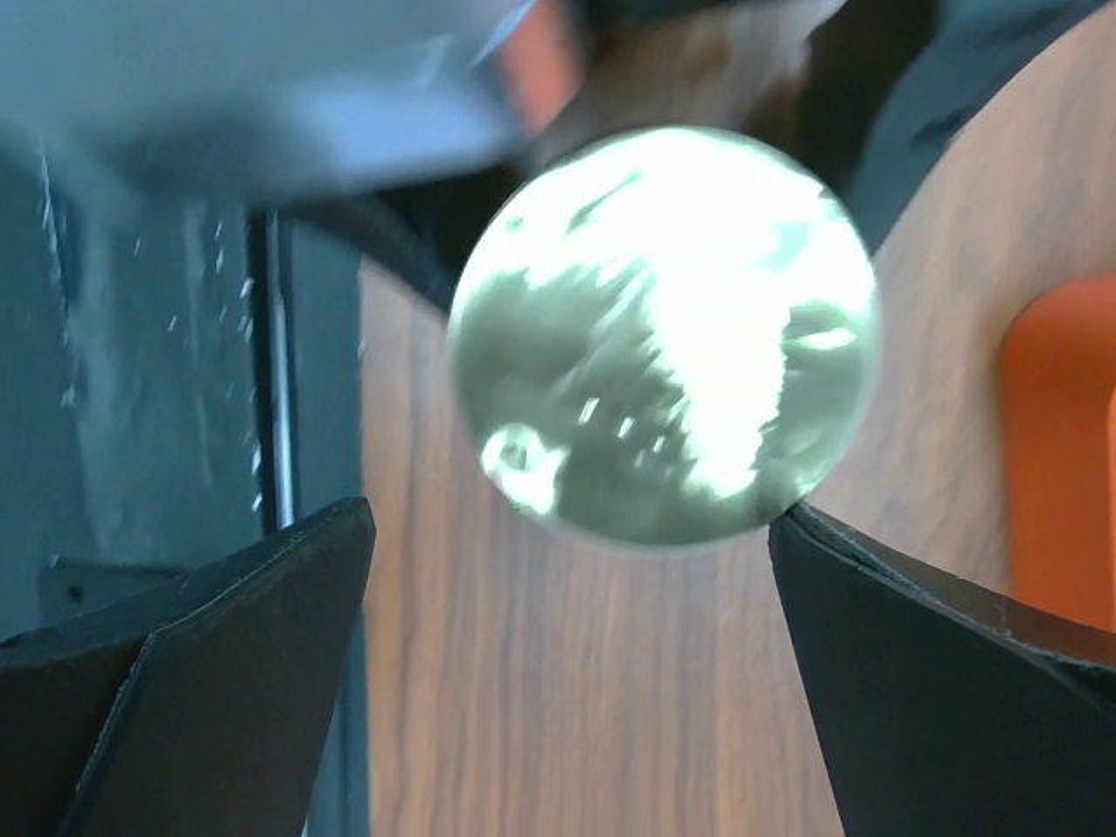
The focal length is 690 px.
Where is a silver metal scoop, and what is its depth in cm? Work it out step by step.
Pixel: (665, 339)
Edge pixels: (454, 366), (876, 310)
Span in the image = sqrt((876 - 454)**2 + (366 - 310)**2) = 426 px
True span ~ 8.1 cm
Distance from the camera = focal length * true span / span in the image = 690 * 8.1 / 426 = 13.1 cm
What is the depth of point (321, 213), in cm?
12.8
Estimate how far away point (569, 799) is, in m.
0.26
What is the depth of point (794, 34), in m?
0.18
